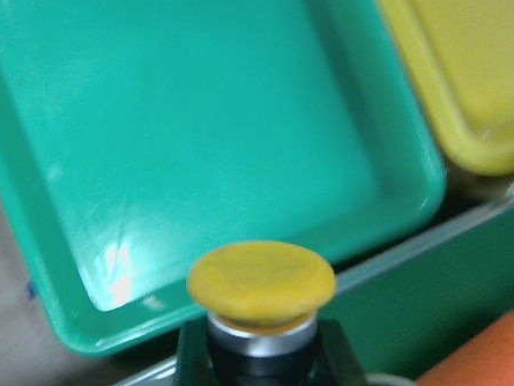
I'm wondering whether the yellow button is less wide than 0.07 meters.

Yes

